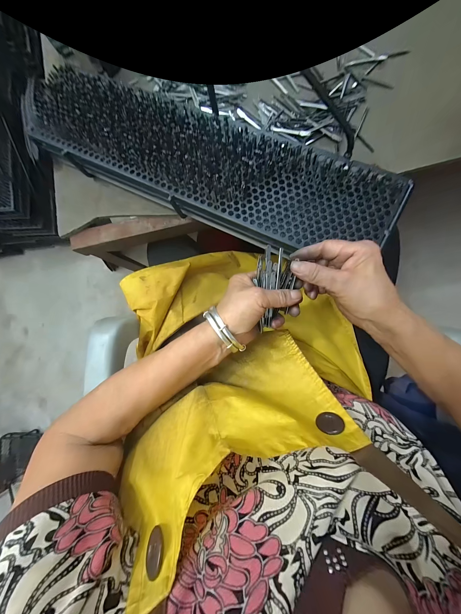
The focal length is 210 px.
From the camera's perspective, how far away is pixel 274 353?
0.275 m

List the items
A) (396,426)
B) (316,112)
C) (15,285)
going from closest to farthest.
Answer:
(396,426) < (316,112) < (15,285)

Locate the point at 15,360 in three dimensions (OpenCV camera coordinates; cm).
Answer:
(-95.7, 24.1, 92.3)

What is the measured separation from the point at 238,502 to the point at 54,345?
43.44 inches

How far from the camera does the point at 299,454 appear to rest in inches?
7.78

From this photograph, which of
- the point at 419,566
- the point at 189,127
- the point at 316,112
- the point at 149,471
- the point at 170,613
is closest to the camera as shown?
the point at 170,613

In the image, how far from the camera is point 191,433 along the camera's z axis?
0.599ft

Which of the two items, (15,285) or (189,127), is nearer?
(189,127)

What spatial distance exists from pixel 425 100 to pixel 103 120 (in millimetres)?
527

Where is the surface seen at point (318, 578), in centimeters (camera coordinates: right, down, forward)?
(5.3, 16.4, 12.5)

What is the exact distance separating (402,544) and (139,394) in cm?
24.5

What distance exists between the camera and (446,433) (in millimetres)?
266

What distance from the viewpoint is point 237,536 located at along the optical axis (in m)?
0.148

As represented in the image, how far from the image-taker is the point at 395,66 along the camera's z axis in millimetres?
356

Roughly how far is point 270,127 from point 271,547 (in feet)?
1.683

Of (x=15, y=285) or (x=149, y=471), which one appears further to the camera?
(x=15, y=285)

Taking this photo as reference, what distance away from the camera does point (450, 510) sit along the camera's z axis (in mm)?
157

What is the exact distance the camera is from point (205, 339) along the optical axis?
0.220 metres

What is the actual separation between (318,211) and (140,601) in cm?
39.2

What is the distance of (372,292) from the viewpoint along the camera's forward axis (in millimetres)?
193

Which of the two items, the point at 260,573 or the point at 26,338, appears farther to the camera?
the point at 26,338

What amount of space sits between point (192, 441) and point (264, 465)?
75mm

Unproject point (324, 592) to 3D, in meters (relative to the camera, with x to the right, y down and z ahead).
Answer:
(0.055, 0.166, 0.120)
